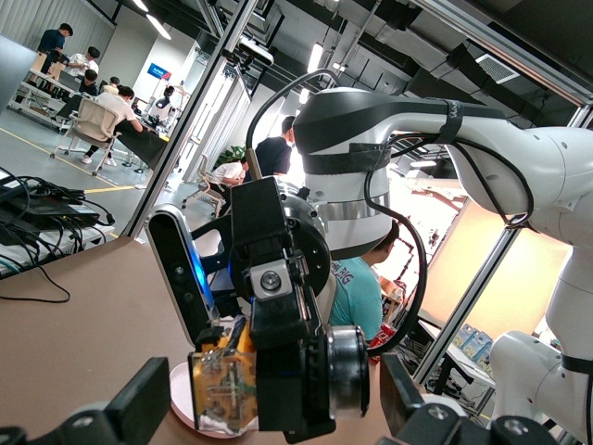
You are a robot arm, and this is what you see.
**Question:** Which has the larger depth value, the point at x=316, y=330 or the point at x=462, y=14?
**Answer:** the point at x=462, y=14

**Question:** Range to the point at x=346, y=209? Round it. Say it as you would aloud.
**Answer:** thirty-nine centimetres

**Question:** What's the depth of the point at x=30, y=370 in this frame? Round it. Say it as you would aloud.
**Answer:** fifty-five centimetres

